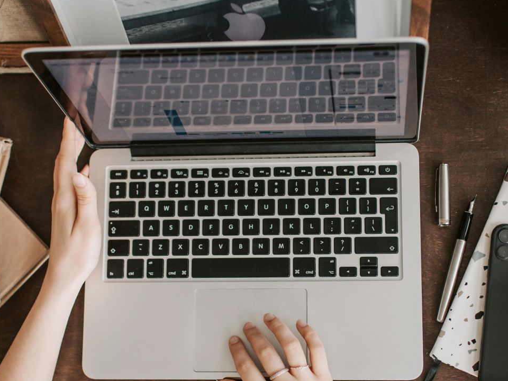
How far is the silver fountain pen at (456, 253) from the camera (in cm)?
71.1
